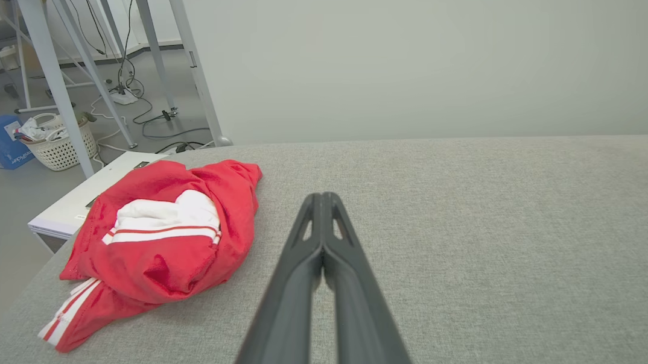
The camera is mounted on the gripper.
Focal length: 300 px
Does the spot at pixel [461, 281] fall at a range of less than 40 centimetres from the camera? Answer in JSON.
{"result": true}
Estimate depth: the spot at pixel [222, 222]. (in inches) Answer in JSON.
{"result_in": 9.7}
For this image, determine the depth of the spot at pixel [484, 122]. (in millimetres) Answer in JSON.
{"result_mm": 647}
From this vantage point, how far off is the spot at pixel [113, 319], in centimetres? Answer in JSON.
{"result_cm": 22.9}
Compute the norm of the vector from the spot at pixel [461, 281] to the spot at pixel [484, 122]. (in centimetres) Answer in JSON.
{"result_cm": 51.0}
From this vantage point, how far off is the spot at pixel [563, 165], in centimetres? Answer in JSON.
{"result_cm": 36.7}
